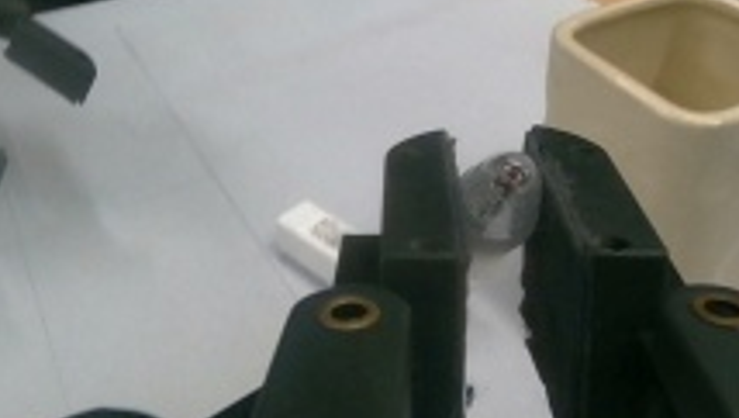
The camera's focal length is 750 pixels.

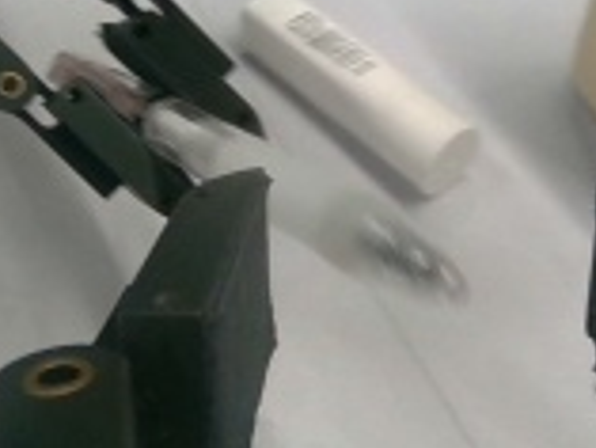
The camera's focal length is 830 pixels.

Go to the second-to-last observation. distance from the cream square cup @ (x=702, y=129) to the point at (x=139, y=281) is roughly 0.235 metres
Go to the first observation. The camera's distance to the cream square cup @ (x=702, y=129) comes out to 0.210 metres.
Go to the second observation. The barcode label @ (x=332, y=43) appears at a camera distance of 0.256 metres.
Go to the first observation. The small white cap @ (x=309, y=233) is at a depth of 0.316 metres.
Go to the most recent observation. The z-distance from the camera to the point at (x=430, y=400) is 0.208 metres.
